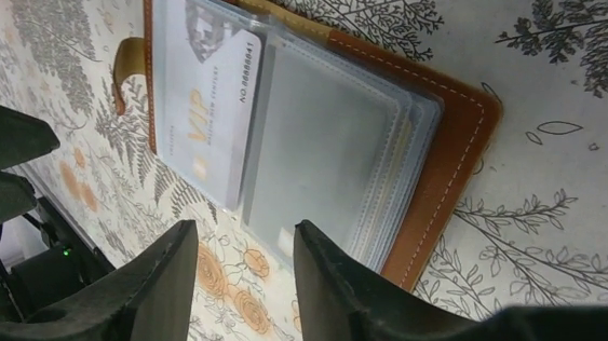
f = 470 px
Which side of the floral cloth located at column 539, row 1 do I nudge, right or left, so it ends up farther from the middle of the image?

left

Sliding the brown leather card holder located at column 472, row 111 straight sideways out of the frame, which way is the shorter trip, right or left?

right

